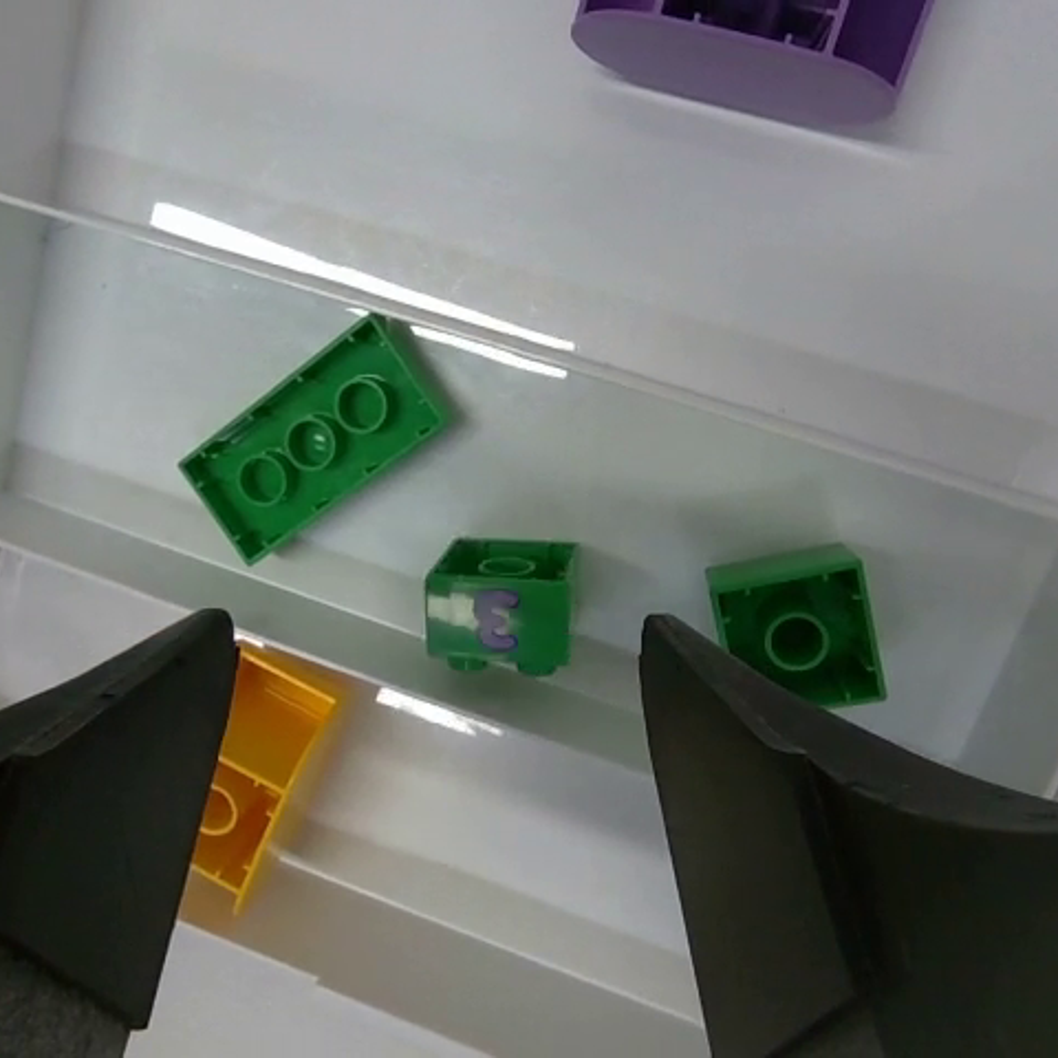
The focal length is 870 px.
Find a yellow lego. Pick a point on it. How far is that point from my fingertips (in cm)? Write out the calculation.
Where the fingertips would meet: pixel (432, 634), depth ≈ 14.9 cm
Yellow lego: pixel (287, 699), depth ≈ 21.0 cm
Ahead = object depth - fingertip depth = 21.0 - 14.9 = 6.1 cm
Right of the fingertips ≈ -3.8 cm
Down from the fingertips ≈ 2.4 cm
Distance = sqrt(ahead^2 + right^2 + down^2) = sqrt(6.1^2 + (-3.8)^2 + 2.4^2) = 7.6 cm
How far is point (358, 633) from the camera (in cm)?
21.7
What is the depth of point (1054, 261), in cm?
18.1
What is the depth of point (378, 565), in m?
0.22
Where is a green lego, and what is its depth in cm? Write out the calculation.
Location: (362, 406)
Opposite edges: (279, 385), (357, 490)
Span in pixels = sqrt((357 - 279)^2 + (490 - 385)^2) = 131 px
Real span ≈ 3.2 cm
Depth = focal length * real span / span in pixels = 870 * 3.2 / 131 = 21.3 cm
